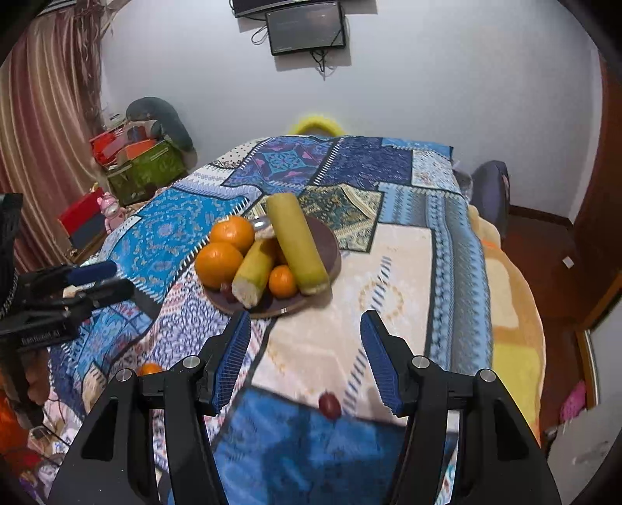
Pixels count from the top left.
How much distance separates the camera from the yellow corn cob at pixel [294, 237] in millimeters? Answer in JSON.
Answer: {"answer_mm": 254}
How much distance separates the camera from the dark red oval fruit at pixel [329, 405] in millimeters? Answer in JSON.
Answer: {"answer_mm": 187}
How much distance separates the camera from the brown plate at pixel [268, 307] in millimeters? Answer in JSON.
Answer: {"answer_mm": 271}
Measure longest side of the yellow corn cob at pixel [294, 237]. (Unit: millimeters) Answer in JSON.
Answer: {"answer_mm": 115}
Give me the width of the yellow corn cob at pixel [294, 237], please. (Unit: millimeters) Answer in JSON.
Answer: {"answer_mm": 36}
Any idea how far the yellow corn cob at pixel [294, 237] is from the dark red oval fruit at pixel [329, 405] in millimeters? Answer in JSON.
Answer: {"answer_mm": 172}
